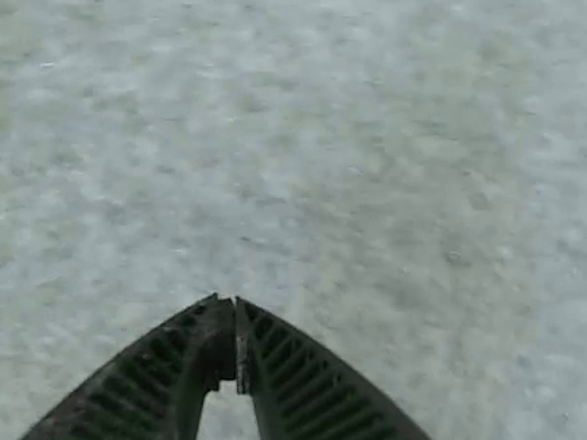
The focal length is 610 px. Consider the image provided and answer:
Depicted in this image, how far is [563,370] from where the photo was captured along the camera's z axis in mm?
273

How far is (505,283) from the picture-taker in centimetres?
27.1

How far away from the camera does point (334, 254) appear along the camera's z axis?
0.814ft

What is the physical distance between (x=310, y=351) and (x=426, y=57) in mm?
199

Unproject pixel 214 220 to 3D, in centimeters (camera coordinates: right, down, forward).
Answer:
(-3.1, 0.0, 23.6)

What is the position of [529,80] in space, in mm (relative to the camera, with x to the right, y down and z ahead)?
(111, -66, 295)

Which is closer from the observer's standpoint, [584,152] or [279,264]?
[279,264]

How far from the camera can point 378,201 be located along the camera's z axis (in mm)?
259

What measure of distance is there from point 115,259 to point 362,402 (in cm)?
14.7

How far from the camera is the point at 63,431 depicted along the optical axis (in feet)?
0.29

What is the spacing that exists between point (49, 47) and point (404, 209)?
0.509 ft

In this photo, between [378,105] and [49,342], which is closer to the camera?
[49,342]

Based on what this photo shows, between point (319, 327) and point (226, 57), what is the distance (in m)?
0.12

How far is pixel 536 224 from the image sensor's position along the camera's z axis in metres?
0.28

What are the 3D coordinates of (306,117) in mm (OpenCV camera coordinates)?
(5, -42, 255)

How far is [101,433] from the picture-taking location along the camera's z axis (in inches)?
3.56

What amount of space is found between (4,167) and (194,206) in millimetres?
69

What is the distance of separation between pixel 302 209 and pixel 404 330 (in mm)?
65

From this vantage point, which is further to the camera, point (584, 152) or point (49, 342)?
point (584, 152)

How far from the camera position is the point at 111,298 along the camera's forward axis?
22.0 cm

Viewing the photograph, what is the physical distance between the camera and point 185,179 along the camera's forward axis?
0.23 m
